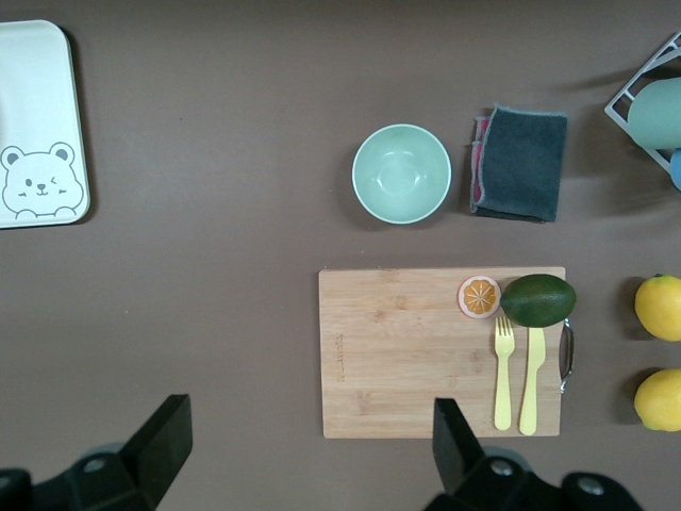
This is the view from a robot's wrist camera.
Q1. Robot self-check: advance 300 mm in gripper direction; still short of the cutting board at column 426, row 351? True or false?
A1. true

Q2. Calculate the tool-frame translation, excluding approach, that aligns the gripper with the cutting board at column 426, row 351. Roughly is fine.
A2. right: 127 mm and down: 114 mm

